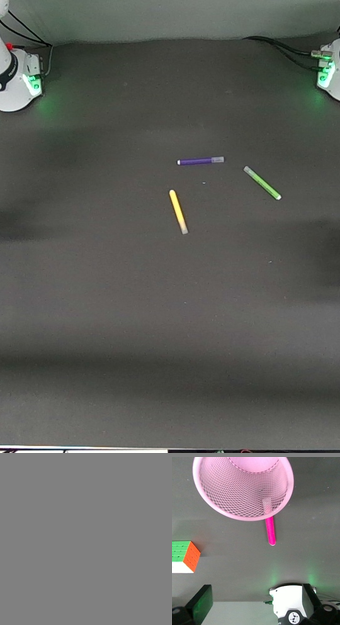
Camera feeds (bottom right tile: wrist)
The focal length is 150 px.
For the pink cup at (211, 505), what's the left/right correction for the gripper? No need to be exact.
2 inches to the left
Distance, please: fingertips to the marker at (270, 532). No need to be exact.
7 inches
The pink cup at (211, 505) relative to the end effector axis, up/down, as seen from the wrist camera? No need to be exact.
4 inches up
